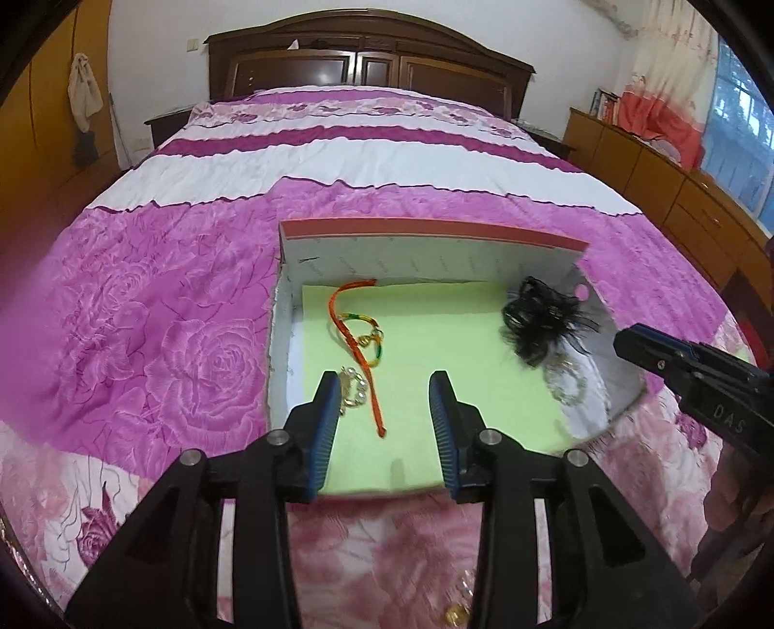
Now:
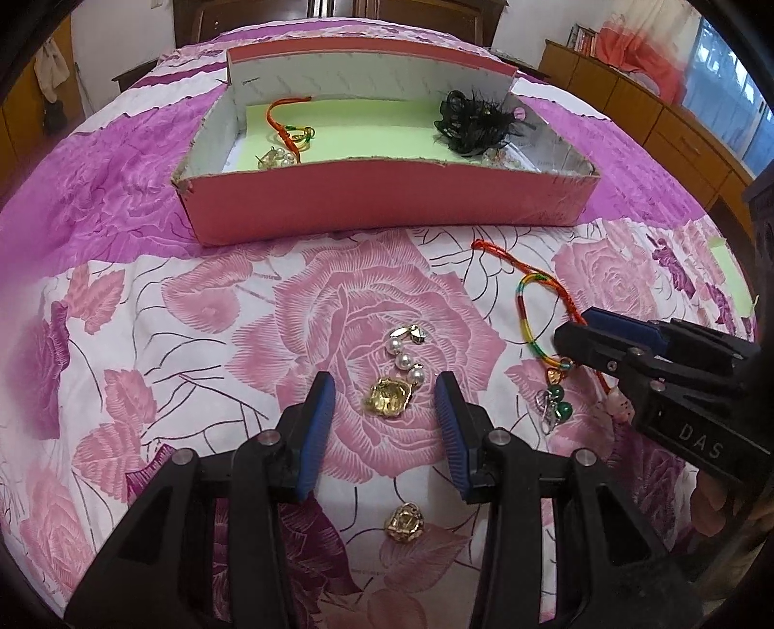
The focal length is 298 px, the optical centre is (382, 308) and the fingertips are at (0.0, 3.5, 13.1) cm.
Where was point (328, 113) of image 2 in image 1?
[393, 297]
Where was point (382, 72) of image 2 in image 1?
[457, 256]
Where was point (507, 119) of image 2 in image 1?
[572, 307]
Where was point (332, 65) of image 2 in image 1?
[403, 248]
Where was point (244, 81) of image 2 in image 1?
[301, 259]
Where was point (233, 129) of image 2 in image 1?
[289, 311]
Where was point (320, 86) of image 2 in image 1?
[387, 269]
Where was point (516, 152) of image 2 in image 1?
[576, 351]
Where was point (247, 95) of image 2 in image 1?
[304, 273]
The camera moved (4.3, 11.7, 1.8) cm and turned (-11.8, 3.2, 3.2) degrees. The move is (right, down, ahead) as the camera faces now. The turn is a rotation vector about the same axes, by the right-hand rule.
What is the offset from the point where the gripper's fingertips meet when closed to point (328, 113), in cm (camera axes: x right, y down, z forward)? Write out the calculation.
Match in image 1: (393, 297)
Lens distortion: too large to triangulate
Depth ~ 22.1 cm
Right of the camera ~ -4.8 cm
Down from the camera ~ -17.4 cm
Offset = (right, down, depth) - fingertips = (-4.8, -17.4, 22.1) - (0.0, 3.5, 13.1) = (-4.8, -20.9, 9.0) cm
Between the fingers? no
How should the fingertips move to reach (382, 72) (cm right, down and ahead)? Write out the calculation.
Match in image 1: (457, 256)
Lens distortion: too large to triangulate
Depth ~ 20.2 cm
Right of the camera ~ 0.0 cm
Down from the camera ~ -20.8 cm
Offset = (right, down, depth) - fingertips = (0.0, -20.8, 20.2) - (0.0, 3.5, 13.1) = (0.0, -24.3, 7.1) cm
Between the fingers? no
